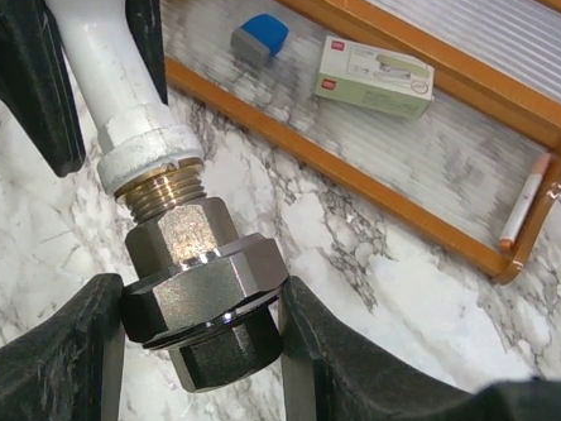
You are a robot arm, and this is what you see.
Range to point (365, 61)? Answer in a sentence.
Answer: Point (365, 61) lies at roughly 0.551 m from the camera.
How far is point (384, 159) from me, looking through this camera? Answer in a sentence.
Answer: From the look of it, point (384, 159) is 0.563 m from the camera.
What's the depth of point (67, 278) in this frame? Answer in a sentence.
Answer: The image puts point (67, 278) at a depth of 0.449 m.
From this vantage point, how far off is point (305, 224)? Answer in a sentence.
Answer: In camera coordinates, point (305, 224) has a depth of 0.515 m.
the depth at point (85, 175)? Answer in a sentence.
Answer: The camera's distance to point (85, 175) comes out to 0.497 m.
which is deeper point (450, 144) or point (373, 320)
Answer in a sentence.
Answer: Comparing point (450, 144) with point (373, 320), the object at greater depth is point (450, 144).
How far do you reckon point (365, 61) is from point (450, 144)? Answer in a sentence.
Answer: The distance of point (365, 61) from point (450, 144) is about 0.125 m.
